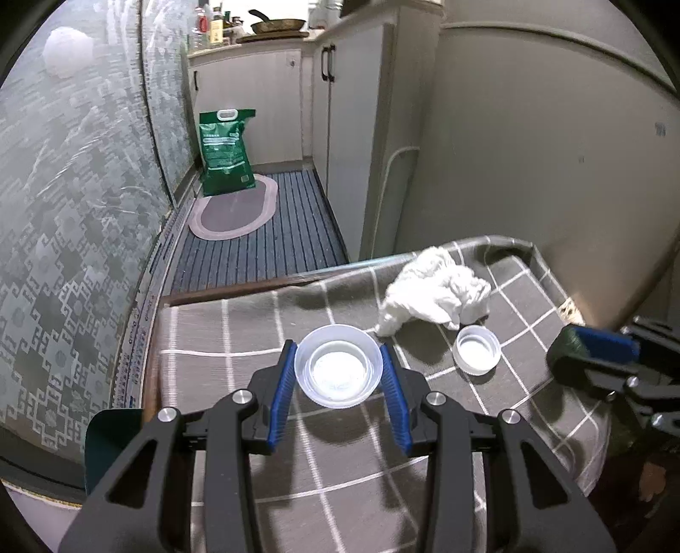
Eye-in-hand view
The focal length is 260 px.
From the look of it, the bench located at x=237, y=332 is 5.7 inches from the camera.
The distance from the camera to the crumpled white tissue located at x=438, y=296 comes out to 5.6 inches.
The camera is separated from the spot at x=264, y=72 by 34.1 inches.
From the look of it, the spot at x=375, y=73 is 13.7 inches from the camera.
Seen from the camera, the spot at x=231, y=134 lies at a depth of 39.4 inches.
The spot at x=319, y=273 is at a depth of 6.7 inches.
